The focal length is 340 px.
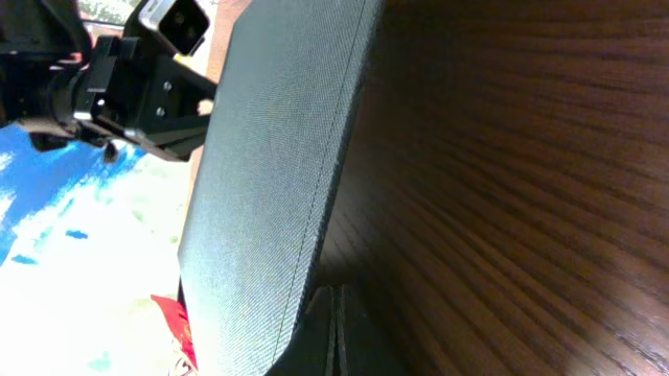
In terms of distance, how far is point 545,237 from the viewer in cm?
10.5

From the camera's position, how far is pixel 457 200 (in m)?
0.135

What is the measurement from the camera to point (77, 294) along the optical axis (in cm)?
122.5

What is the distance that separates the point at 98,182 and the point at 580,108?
1314 millimetres

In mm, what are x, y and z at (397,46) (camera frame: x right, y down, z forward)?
(35, -73, 176)

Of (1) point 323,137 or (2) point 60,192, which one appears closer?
(1) point 323,137

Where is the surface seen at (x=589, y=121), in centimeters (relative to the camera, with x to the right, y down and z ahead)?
(7.4, -1.9, 9.7)

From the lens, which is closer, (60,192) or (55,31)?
(55,31)

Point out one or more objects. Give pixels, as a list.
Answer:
- lid [271, 179]

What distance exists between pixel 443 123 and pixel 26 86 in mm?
314

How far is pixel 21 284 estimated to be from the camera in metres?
1.137

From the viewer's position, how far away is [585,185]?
0.316 feet

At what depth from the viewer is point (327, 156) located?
0.302 ft

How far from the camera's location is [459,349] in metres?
0.128

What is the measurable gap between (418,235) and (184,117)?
20.2cm

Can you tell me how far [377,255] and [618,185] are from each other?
0.107 meters

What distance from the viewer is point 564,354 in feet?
0.319

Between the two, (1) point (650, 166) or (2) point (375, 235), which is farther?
(2) point (375, 235)
